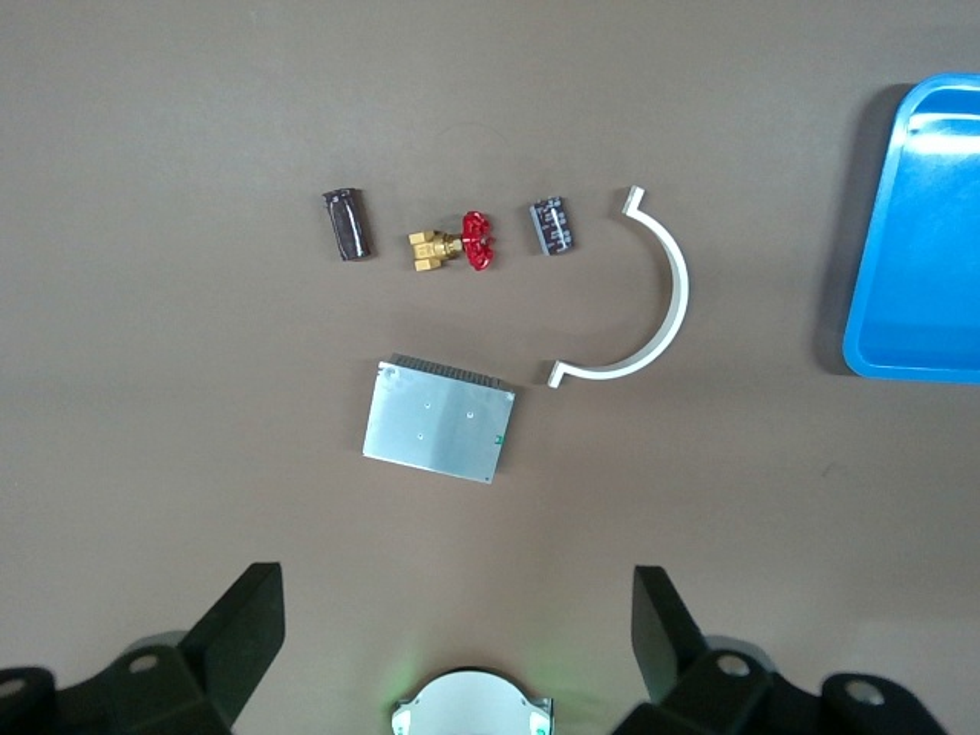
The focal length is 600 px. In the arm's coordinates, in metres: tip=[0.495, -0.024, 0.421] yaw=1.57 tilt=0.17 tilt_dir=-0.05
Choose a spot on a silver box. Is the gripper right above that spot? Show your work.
Silver box: at (440, 417)
Spot straight below the gripper: (487, 327)
Offset right in the picture ≈ -0.046 m
Offset up in the picture ≈ -0.079 m
Picture right, in the arm's axes = (cos(yaw), sin(yaw)) = (cos(1.57), sin(1.57)) = (0.001, 1.000)
Picture up, in the arm's axes = (-sin(yaw), cos(yaw)) = (-1.000, 0.001)
Move = offset right × picture right + offset up × picture up = -0.046 × (0.001, 1.000) + (-0.079) × (-1.000, 0.001) = (0.079, -0.046) m
New position = tip + move = (0.495, -0.024) + (0.079, -0.046) = (0.574, -0.070) m
Length of the move = √(0.079² + (-0.046)²) = 0.091 m
Lined up (within 0.02 m)? 0.091 ≥ 0.02, so no
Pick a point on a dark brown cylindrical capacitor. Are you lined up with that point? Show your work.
Dark brown cylindrical capacitor: at (342, 199)
Spot straight below the gripper: (487, 327)
Offset right in the picture ≈ -0.126 m
Offset up in the picture ≈ 0.122 m
Picture right, in the arm's axes = (cos(yaw), sin(yaw)) = (cos(1.57), sin(1.57)) = (0.001, 1.000)
Picture up, in the arm's axes = (-sin(yaw), cos(yaw)) = (-1.000, 0.001)
Move = offset right × picture right + offset up × picture up = -0.126 × (0.001, 1.000) + 0.122 × (-1.000, 0.001) = (-0.122, -0.126) m
New position = tip + move = (0.495, -0.024) + (-0.122, -0.126) = (0.373, -0.150) m
Length of the move = √((-0.122)² + (-0.126)²) = 0.175 m
Lined up (within 0.02 m)? 0.175 ≥ 0.02, so no
